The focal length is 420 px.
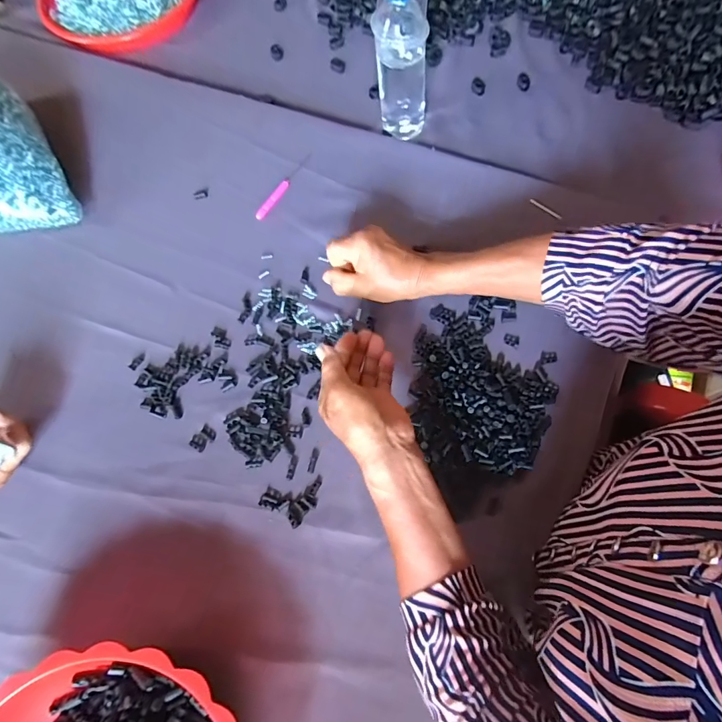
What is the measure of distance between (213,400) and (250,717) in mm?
302

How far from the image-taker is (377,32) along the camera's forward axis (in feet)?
1.74

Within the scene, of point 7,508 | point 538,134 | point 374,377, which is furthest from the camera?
point 538,134

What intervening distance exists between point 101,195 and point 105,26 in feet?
1.12

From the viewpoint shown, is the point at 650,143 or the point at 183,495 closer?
the point at 183,495

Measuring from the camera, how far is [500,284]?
41.4 cm

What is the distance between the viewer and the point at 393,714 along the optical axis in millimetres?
328

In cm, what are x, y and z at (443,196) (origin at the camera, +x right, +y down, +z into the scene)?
(10.8, -20.4, 55.5)

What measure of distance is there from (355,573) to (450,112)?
634 millimetres

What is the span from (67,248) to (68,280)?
47mm

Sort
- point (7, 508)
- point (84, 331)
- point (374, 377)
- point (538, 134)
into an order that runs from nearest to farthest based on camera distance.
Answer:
point (374, 377) → point (7, 508) → point (84, 331) → point (538, 134)

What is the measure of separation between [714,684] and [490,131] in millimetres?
651

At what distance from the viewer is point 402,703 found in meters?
0.33

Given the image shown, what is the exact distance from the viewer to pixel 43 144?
0.59m

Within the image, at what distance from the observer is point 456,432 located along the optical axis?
1.320 ft

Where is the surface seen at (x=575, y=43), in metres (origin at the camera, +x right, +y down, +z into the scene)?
(0.326, -0.469, 0.663)

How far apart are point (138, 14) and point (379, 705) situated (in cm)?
100.1

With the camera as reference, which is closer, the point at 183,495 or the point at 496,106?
the point at 183,495

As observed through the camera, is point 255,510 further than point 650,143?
No

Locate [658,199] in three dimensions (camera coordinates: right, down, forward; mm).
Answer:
(376, -199, 523)

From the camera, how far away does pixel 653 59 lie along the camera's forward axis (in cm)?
60.2

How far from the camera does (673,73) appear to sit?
592 millimetres

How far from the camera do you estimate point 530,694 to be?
24.4 cm
